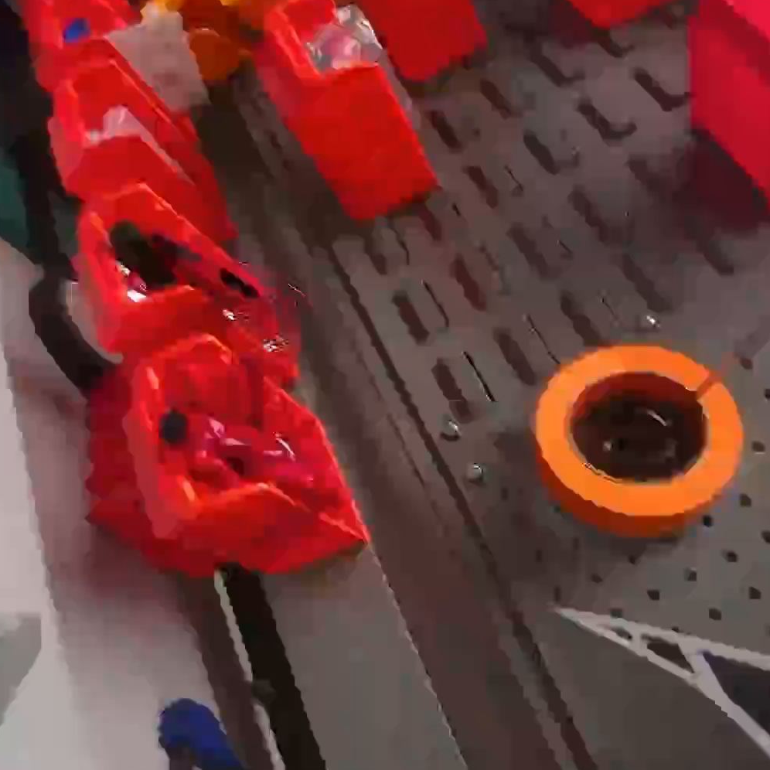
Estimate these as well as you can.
**Question:** How wide must the gripper open to fit around the orange tape roll in millimeters?
**Answer:** 119

**Question:** How far away from the viewer does the orange tape roll sit in millimeters?
**Answer:** 453

